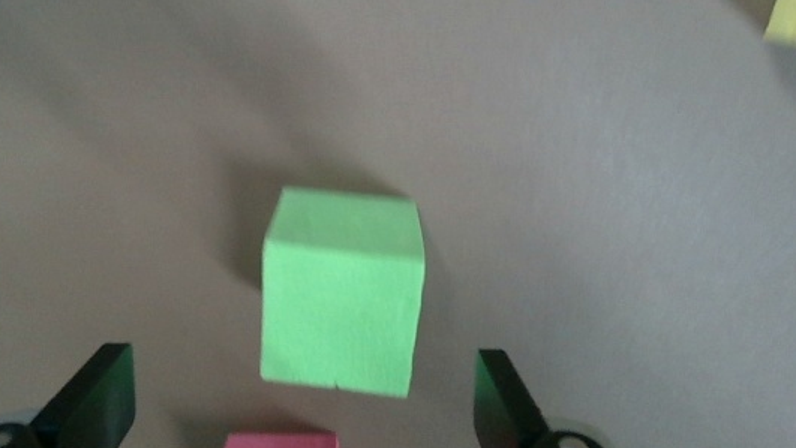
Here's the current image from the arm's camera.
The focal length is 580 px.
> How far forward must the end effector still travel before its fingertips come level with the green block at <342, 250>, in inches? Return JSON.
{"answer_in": 2.0}
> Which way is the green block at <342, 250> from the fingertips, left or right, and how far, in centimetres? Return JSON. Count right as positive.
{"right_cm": 1.0}
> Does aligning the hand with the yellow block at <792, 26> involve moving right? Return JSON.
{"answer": true}
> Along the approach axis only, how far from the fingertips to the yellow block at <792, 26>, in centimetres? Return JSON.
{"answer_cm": 7.2}
